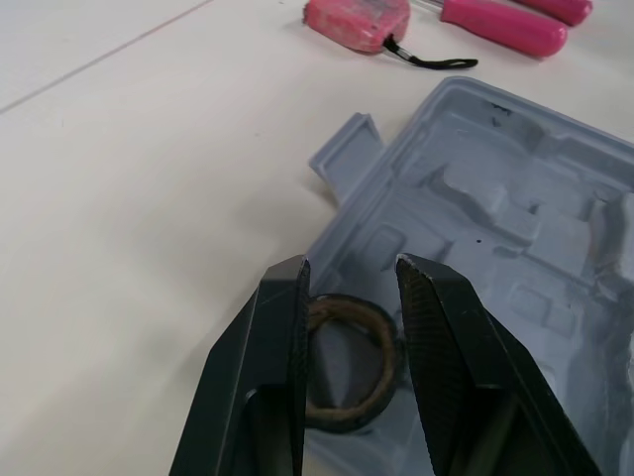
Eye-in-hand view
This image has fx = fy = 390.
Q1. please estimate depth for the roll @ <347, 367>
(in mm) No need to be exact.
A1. The roll @ <347, 367> sits about 130mm away.

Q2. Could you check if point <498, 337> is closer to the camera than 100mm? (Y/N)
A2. Y.

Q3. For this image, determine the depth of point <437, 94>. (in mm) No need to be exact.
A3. 202mm or so.

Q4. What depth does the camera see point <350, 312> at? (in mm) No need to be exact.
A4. Around 139mm.

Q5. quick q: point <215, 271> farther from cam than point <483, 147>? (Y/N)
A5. N.

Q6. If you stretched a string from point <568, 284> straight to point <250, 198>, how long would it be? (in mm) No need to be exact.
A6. Straight line: 139mm.

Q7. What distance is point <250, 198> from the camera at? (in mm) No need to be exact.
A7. 175mm from the camera.

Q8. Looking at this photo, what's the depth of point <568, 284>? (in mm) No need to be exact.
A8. 159mm, roughly.

